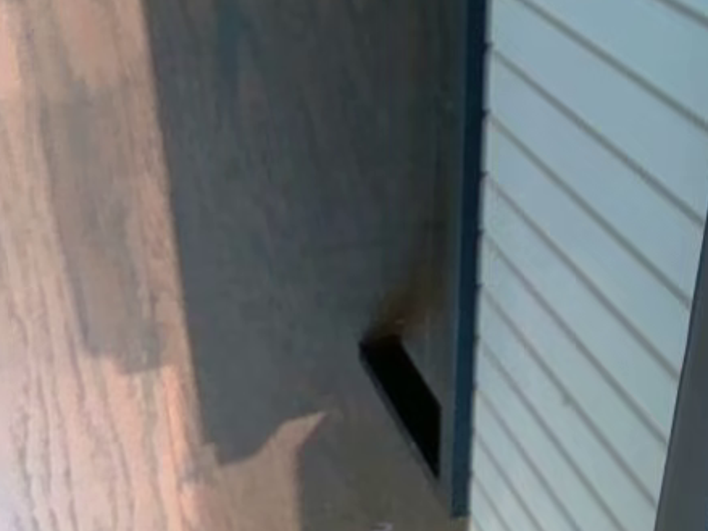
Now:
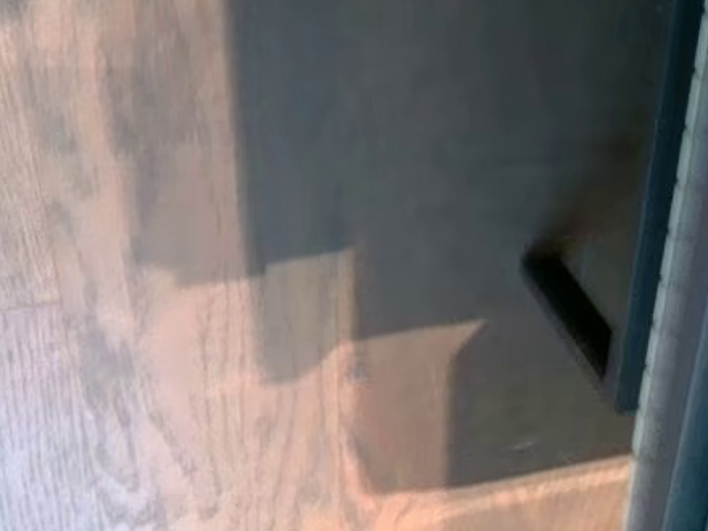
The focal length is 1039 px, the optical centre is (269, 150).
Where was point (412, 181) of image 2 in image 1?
[231, 277]
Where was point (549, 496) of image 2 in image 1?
out of view
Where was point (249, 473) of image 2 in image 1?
out of view
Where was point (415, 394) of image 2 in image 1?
[261, 493]
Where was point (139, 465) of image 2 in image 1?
out of view
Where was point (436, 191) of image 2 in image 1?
[259, 285]
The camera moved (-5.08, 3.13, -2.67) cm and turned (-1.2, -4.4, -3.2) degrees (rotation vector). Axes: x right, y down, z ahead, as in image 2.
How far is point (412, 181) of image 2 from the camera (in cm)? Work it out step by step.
In image 1: (231, 277)
Lens distortion: small
Corrected for the turn = (231, 277) rotated by (1.2, 4.4, 3.2) degrees = (304, 255)
Parallax in x = 304 - 412 = -108 px
Pixels from centre = 304 - 269 = 35 px
Depth = (focal length · move right - pixels from centre · move ahead) / parallax = (1039 · (-5.08) - 35 · (-2.67)) / (-108) = (-5278.12 - (-93.45)) / (-108) = -5184.67 / (-108) = 48.0 cm
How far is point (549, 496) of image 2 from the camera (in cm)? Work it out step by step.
In image 1: out of view, so can't triangulate
Depth ≈ 61.3 cm
